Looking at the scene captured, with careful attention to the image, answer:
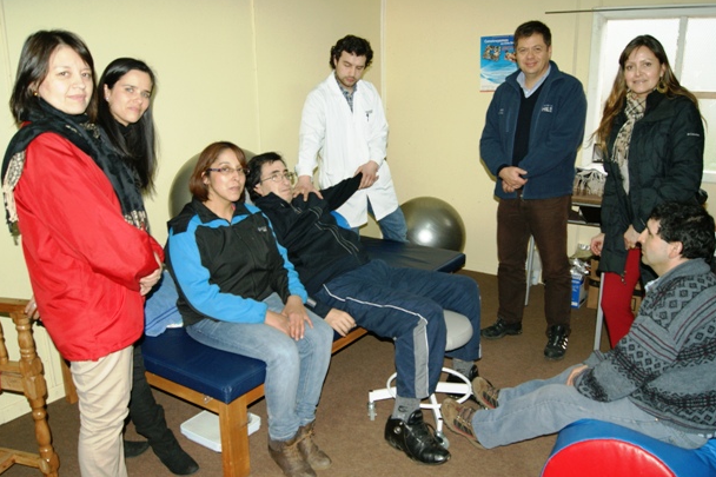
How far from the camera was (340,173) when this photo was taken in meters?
3.48

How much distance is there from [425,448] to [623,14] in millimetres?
3105

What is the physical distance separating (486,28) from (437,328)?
2.78 m

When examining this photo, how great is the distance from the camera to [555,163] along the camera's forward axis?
121 inches

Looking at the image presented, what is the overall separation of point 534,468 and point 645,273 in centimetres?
97

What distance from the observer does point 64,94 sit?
167 centimetres

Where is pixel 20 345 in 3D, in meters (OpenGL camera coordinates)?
(-1.14, -0.36, -2.06)

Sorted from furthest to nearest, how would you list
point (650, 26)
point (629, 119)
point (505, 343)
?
point (650, 26), point (505, 343), point (629, 119)

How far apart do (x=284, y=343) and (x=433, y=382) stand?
642mm

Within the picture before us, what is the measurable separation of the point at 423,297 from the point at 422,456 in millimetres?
623

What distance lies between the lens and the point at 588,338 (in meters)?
3.51

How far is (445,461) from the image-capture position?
236 cm

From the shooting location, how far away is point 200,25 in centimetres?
341

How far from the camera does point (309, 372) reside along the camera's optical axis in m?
2.34

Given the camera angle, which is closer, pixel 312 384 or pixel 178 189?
pixel 312 384

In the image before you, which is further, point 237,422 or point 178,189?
point 178,189

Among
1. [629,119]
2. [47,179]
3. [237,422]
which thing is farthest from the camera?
[629,119]

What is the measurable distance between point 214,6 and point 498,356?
251 centimetres

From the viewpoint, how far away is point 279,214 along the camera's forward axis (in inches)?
105

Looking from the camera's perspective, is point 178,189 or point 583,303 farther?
point 583,303

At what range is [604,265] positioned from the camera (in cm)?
282

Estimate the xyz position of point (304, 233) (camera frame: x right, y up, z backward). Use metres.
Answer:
(-0.24, 0.02, -2.72)

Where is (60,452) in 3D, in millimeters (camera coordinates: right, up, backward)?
(-1196, -862, -2449)
